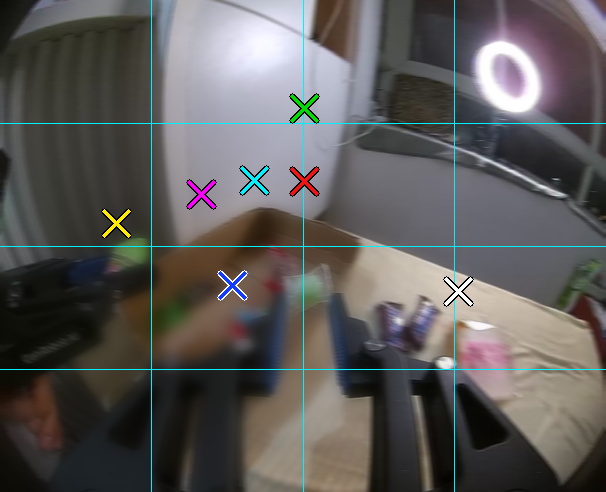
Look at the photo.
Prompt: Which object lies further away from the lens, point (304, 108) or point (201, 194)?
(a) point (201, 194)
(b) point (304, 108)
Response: b

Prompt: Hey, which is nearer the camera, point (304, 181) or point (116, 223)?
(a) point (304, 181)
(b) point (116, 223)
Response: b

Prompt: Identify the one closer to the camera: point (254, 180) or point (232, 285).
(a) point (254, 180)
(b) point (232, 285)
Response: b

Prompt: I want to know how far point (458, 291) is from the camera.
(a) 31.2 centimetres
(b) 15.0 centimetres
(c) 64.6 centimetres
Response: a

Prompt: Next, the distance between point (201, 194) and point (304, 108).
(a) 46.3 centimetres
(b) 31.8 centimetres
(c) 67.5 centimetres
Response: b

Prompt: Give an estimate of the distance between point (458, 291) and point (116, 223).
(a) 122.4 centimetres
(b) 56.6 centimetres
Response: b

